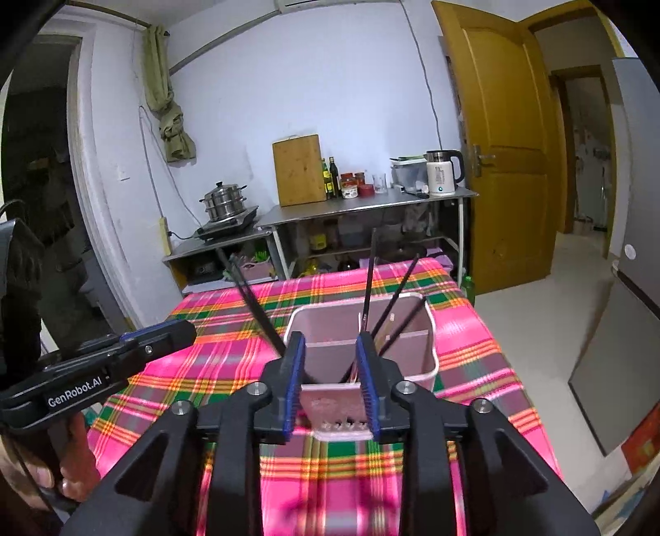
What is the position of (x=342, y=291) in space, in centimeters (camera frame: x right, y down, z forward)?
(3.1, 3.3, 58.9)

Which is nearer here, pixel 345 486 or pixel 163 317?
pixel 345 486

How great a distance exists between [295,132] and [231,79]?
652mm

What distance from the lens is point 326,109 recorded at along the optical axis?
139.1cm

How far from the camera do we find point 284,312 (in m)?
0.54

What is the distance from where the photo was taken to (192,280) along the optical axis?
1.52 meters

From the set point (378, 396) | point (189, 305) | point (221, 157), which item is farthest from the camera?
point (221, 157)

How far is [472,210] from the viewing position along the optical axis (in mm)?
1293

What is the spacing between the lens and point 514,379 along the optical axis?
263 millimetres

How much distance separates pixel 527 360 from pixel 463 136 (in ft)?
4.83

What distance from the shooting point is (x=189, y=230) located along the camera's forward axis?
1632 millimetres

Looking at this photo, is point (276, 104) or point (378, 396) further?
point (276, 104)

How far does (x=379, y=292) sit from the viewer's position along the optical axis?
557mm

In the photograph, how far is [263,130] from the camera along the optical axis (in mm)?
1458

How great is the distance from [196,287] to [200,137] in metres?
1.07

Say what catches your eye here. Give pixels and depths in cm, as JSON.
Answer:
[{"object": "steel counter", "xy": [363, 206], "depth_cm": 124.6}, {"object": "steamer pot", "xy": [223, 201], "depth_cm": 136.0}]

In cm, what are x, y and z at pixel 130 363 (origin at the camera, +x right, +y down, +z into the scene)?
(-10.5, 4.6, 9.8)

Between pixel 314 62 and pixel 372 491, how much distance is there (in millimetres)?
1953
